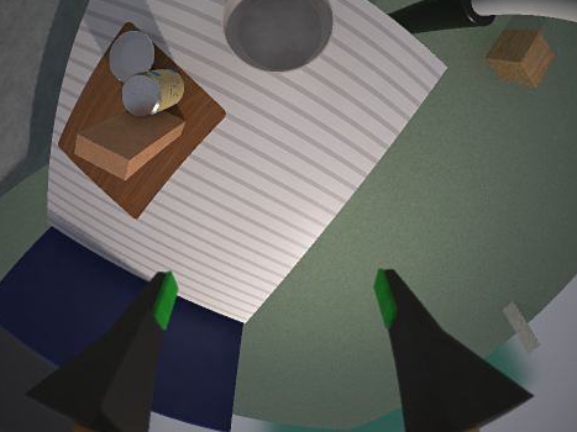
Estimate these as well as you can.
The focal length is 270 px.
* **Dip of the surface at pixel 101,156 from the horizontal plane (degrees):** 0
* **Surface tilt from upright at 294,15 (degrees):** 90
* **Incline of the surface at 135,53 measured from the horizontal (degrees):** 0
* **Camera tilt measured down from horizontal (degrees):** 58
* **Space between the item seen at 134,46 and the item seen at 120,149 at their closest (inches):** 1.9
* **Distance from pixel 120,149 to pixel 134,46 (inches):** 10.2
